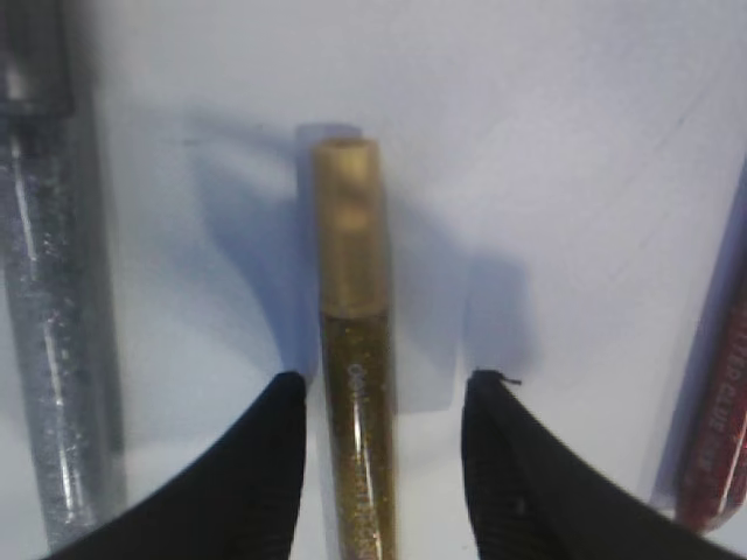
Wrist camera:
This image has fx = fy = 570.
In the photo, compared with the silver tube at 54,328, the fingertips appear lower.
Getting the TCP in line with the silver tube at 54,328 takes 60 mm to the left and 24 mm up.
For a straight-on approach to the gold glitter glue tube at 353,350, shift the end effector 6 mm to the left and 17 mm up.
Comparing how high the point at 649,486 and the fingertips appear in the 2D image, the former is lower.
